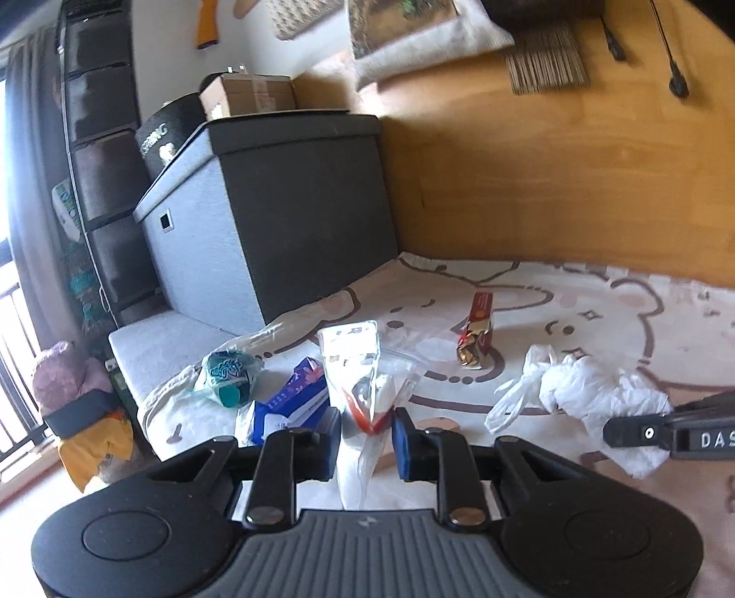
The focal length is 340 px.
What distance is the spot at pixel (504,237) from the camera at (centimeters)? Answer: 57.0 cm
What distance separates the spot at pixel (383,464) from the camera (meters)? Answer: 0.250 m
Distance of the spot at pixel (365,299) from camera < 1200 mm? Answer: Yes
